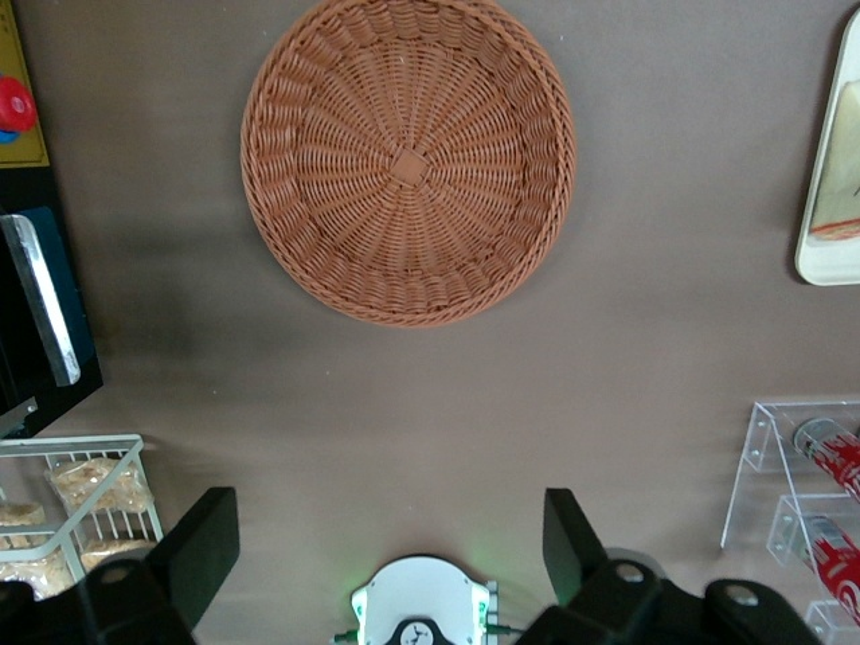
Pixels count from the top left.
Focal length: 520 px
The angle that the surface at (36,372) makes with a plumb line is 0°.
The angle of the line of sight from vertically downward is 21°.
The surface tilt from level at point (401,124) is 1°.
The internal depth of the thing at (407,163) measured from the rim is 0.046m.
